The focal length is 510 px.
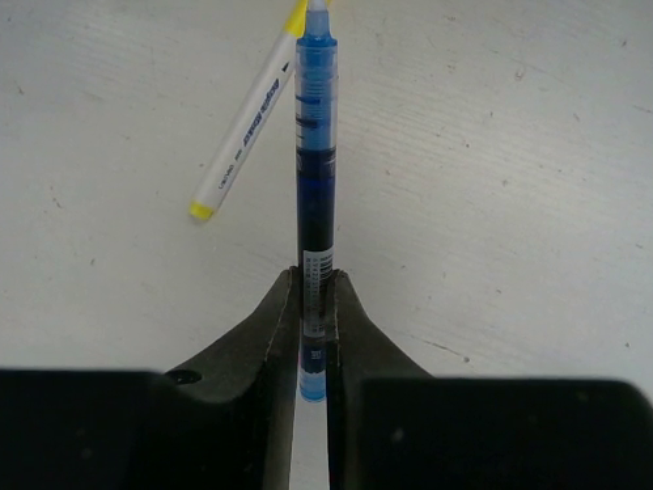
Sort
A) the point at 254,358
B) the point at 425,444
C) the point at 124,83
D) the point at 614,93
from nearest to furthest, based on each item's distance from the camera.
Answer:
the point at 425,444
the point at 254,358
the point at 614,93
the point at 124,83

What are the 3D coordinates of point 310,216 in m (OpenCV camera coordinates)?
(-0.004, -0.007, 0.130)

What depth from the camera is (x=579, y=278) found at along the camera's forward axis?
0.756ft

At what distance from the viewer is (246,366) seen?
0.082m

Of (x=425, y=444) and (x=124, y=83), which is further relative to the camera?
(x=124, y=83)

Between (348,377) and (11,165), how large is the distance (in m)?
0.244

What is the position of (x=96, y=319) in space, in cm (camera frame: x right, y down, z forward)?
(-11.3, 3.6, 25.4)

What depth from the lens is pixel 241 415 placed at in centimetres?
6.4

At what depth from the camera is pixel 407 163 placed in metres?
0.233

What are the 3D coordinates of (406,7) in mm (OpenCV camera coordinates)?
(36, -107, 227)

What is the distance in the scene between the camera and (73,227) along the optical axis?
0.251 m

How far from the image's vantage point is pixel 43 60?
24.4cm

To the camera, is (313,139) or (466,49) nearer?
(313,139)

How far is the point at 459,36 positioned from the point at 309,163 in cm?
14.2

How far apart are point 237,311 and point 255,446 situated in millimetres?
174

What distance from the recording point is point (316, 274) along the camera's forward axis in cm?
13.8

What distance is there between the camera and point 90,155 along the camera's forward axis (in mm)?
247

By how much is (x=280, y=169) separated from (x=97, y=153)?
0.293 ft

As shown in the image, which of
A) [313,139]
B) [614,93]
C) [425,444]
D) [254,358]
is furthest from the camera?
[614,93]

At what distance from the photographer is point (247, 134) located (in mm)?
235

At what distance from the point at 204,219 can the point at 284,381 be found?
14.8 cm

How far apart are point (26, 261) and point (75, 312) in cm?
3.5

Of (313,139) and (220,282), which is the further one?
(220,282)
